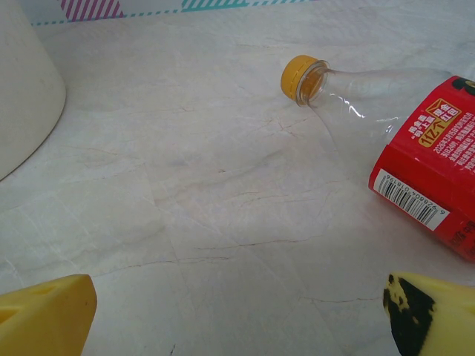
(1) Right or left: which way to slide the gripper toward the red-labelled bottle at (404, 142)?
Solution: right
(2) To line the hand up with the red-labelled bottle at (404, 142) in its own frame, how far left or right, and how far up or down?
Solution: right by 75 millimetres, up by 30 millimetres
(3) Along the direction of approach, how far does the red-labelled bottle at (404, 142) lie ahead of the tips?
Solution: 56 millimetres
